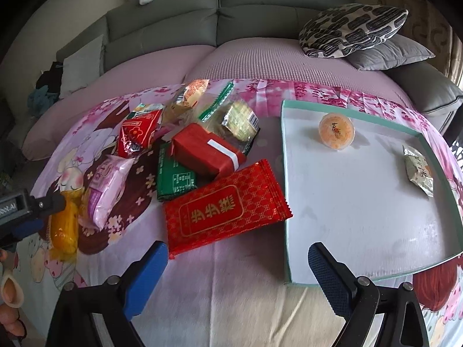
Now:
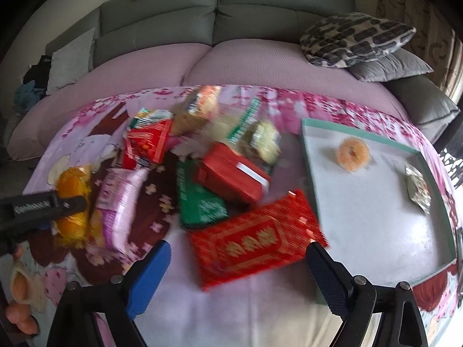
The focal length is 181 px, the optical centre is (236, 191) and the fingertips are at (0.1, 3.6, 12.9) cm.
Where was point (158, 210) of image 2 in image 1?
[143, 187]
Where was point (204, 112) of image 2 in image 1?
[190, 102]
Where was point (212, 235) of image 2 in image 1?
[181, 204]
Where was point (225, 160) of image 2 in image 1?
[195, 136]
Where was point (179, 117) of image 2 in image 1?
[169, 109]
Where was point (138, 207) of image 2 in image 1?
[126, 185]
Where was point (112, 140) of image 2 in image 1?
[113, 132]
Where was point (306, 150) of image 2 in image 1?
[281, 127]
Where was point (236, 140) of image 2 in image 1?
[208, 119]
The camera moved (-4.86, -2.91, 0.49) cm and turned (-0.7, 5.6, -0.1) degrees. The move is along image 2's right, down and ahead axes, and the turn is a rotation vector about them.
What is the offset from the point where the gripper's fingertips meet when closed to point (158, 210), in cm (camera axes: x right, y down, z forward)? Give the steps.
In image 1: (143, 187)
Lens distortion: too large to triangulate
Depth ≈ 18.6 cm
Right of the camera ≈ -8.7 cm
Down from the camera ≈ 2.1 cm
From the fingertips = (right, down, depth) - fingertips = (-8.7, 2.1, 18.6) - (0.1, 3.6, 12.9) = (-8.8, -1.5, 5.7) cm
Between the fingers? no
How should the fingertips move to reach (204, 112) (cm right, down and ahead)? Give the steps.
In image 1: (190, 102)
Lens distortion: too large to triangulate
Depth ≈ 22.9 cm
Right of the camera ≈ -4.5 cm
Down from the camera ≈ -10.8 cm
From the fingertips = (right, down, depth) - fingertips = (-4.5, -10.8, 22.9) - (0.1, 3.6, 12.9) = (-4.6, -14.4, 10.0) cm
Between the fingers? no
